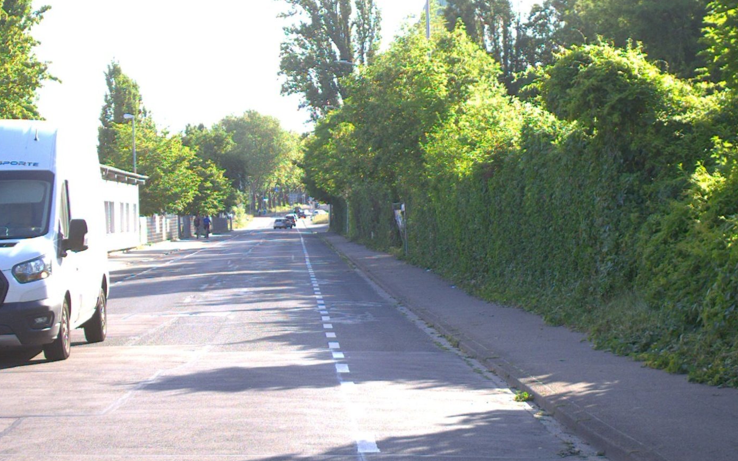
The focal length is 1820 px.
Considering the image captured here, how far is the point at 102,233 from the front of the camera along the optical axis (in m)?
20.4

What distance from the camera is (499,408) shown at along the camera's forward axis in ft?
50.0

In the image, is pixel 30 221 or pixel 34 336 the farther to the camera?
pixel 30 221

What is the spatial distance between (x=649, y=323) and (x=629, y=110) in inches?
150

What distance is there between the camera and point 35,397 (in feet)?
52.6

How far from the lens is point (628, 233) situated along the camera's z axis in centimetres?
2256

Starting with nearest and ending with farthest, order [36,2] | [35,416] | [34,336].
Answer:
[35,416] → [34,336] → [36,2]

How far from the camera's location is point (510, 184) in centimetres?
3319

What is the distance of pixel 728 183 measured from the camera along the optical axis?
857 inches

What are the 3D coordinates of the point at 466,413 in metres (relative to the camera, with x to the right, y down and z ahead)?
(0.79, 1.46, 14.71)

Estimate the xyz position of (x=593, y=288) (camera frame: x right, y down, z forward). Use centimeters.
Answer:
(308, 80, 2508)

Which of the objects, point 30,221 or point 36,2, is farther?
point 36,2

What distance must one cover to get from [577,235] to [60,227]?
318 inches

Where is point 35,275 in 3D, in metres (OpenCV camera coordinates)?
(-3.54, 0.47, 19.28)

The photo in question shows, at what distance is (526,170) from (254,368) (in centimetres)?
1325

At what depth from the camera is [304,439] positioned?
1285 cm

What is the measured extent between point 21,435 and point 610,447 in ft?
14.4

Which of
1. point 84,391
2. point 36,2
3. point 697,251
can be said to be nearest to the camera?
point 84,391

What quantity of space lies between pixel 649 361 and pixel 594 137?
305 inches

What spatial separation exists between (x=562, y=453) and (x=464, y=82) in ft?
127

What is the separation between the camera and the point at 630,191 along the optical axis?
22.8 meters

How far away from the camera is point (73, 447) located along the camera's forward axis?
12.5 m

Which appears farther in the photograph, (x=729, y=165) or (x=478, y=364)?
(x=729, y=165)
